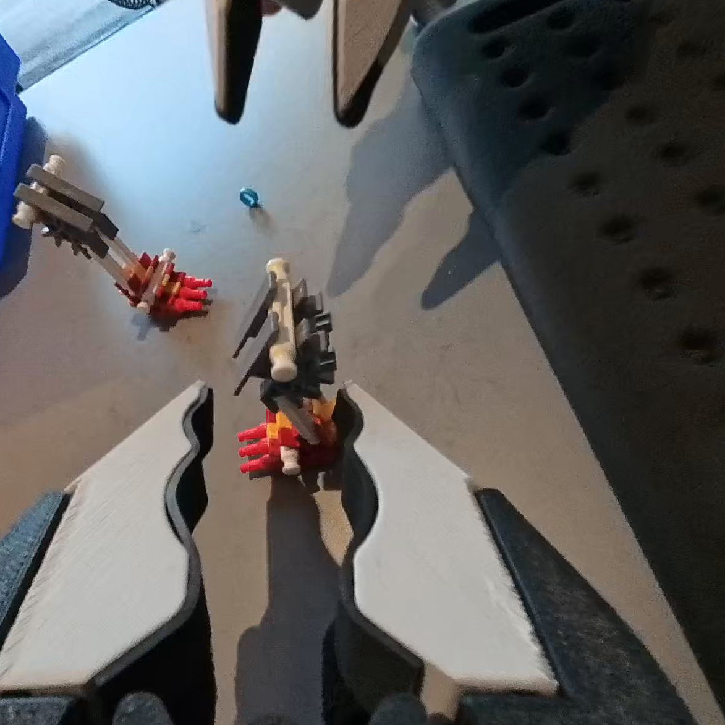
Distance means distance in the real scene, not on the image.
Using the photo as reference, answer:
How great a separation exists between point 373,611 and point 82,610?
0.041 m

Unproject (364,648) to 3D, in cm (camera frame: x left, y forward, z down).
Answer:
(0.0, 6.7, 4.1)

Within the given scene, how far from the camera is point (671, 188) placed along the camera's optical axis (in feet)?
0.566

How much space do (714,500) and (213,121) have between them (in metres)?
0.307

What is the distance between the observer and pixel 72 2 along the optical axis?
9.197 ft

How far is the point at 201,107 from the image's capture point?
324mm

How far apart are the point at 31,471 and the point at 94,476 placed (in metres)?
0.160

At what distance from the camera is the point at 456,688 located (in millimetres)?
59

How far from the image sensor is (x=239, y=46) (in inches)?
6.15

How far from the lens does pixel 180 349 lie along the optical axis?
8.70 inches

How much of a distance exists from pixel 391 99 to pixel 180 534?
0.819ft

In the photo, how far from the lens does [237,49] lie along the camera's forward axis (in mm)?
156

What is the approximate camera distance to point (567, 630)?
69mm

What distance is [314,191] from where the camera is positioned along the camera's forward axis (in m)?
0.252

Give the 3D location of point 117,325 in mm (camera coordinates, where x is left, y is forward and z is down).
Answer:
(126, 242, -18)

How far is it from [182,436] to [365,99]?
103mm

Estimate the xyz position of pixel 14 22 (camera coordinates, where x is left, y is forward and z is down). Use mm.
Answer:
(2077, 2973, -1977)

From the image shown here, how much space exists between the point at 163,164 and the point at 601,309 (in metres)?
0.260
